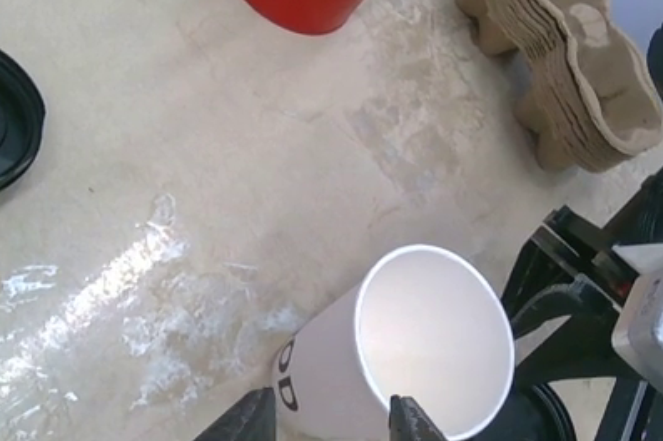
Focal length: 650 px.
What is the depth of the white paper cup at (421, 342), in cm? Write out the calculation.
Real size ≈ 10.9 cm
Edges: (291, 340), (513, 344)
Apparent size = √((513 − 291)² + (344 − 340)²) = 222 px
Depth = focal length × real size ÷ apparent size = 650 × 10.9 ÷ 222 = 31.9 cm
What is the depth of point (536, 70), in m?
0.510
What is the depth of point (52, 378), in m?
0.297
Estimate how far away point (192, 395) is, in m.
0.331
